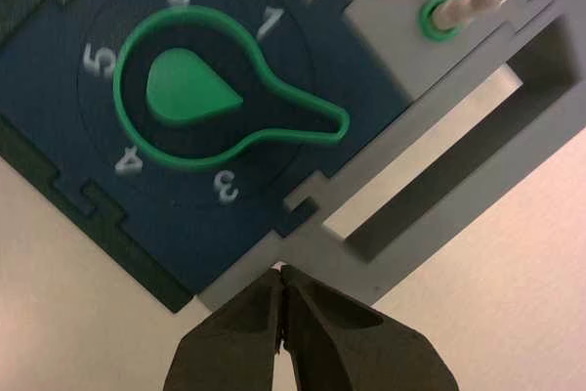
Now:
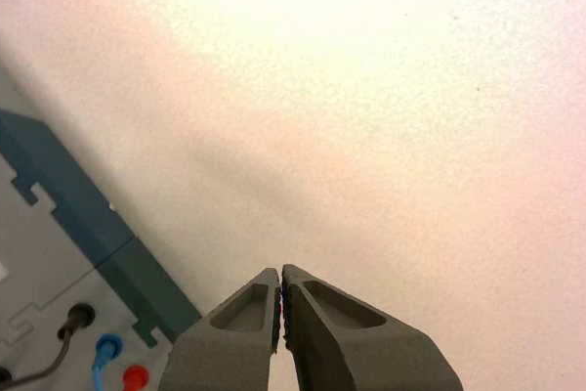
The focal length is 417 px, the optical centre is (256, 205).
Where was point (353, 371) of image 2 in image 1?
on the gripper
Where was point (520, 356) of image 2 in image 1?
out of view
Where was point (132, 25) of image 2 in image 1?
out of view
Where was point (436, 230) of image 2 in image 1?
[585, 255]
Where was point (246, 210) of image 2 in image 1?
hidden
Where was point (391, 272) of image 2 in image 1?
[513, 294]
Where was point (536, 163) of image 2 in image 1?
out of view
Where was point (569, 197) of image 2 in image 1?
out of view
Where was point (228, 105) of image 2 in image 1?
hidden
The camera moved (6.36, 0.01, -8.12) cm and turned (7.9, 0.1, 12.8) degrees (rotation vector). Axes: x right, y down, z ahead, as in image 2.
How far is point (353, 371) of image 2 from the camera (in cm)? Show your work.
Same point in image 1: it moves with the camera, so can't triangulate
Depth ≈ 7.3 cm
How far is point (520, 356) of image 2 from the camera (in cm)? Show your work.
Same point in image 1: out of view, so can't triangulate
Depth ≈ 34.5 cm
